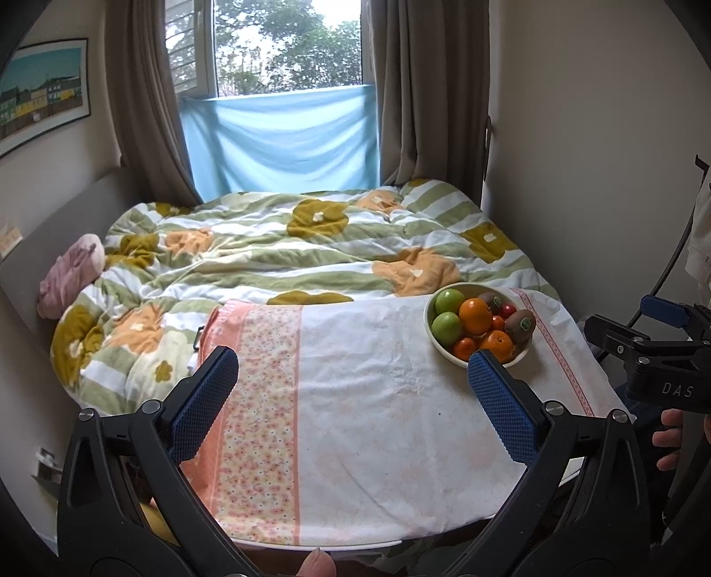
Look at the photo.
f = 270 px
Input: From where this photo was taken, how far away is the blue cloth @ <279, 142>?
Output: 141.5 centimetres
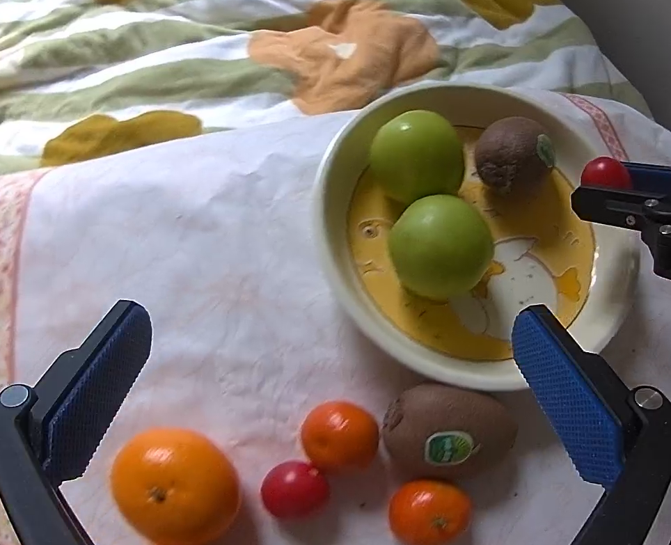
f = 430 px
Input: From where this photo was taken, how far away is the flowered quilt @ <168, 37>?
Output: 56.9 centimetres
